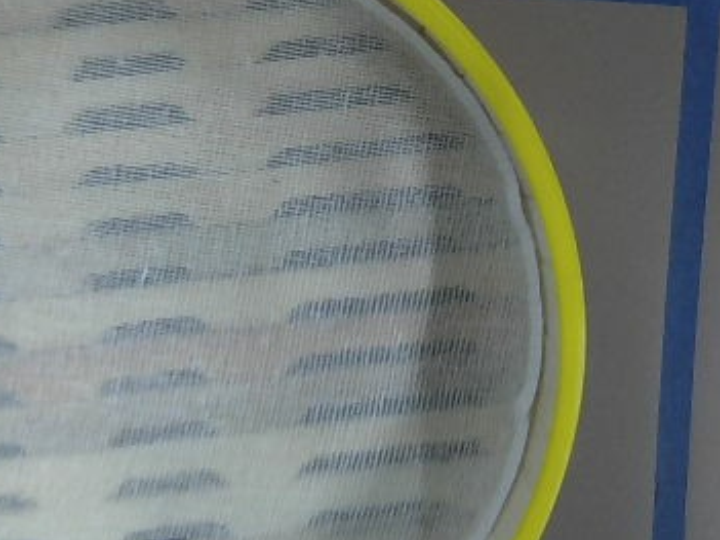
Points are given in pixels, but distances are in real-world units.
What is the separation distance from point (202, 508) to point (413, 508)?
5.8 cm

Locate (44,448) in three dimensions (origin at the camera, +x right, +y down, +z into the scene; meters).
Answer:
(-0.086, 0.048, 0.268)

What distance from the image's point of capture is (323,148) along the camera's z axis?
257mm

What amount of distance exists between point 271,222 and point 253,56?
0.148 feet

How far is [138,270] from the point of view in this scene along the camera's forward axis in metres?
0.261

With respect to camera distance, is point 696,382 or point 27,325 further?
point 696,382

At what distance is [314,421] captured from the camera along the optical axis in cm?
26.8

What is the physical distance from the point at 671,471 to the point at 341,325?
11.1 centimetres

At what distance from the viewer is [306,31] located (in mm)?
249

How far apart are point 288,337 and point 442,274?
46mm

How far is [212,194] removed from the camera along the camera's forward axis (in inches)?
10.16

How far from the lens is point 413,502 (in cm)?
26.7

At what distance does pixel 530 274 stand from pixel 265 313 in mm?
73

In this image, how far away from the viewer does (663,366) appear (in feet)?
0.929

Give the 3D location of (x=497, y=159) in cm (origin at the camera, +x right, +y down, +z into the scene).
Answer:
(3.6, -2.9, 24.8)

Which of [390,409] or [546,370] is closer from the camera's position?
[546,370]

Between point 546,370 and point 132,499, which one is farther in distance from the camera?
point 132,499

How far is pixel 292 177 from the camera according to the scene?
25.8 cm

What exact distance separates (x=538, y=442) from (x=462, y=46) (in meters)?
0.099

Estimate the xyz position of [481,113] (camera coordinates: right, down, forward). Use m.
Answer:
(0.032, -0.041, 0.245)

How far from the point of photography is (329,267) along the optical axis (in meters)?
0.262
